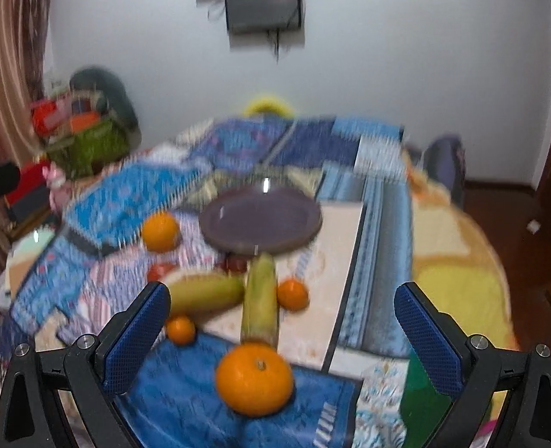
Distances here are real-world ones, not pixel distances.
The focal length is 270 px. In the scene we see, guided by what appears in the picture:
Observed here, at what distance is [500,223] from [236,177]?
161.0 centimetres

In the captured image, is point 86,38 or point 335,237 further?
point 86,38

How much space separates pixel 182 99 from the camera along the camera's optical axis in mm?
1429

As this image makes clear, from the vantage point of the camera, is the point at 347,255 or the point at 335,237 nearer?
the point at 347,255

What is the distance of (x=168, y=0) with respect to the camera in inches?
41.08

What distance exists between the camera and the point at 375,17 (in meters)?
1.014

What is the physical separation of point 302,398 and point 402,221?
12.21 inches

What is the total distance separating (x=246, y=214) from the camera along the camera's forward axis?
44.2 cm

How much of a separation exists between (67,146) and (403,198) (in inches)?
66.58

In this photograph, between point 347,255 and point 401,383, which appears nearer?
point 401,383

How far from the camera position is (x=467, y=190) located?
4.957 ft

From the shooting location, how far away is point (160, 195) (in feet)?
1.642

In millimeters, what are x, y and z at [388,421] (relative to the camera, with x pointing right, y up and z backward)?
(100, -181, -176)

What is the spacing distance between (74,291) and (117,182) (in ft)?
0.913

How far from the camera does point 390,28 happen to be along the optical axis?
103.3cm

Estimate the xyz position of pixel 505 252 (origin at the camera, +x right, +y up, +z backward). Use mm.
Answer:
(1242, -176, -1043)

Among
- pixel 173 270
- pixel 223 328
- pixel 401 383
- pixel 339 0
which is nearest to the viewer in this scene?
pixel 401 383

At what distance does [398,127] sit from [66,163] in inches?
68.82

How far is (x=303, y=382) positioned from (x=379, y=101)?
4.826 feet

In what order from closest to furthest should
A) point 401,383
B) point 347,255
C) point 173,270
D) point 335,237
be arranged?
point 401,383 → point 173,270 → point 347,255 → point 335,237

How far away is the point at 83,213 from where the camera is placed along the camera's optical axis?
1.419ft

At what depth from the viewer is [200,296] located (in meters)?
0.264

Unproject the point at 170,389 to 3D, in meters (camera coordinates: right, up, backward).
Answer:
(-0.100, -0.157, -0.203)
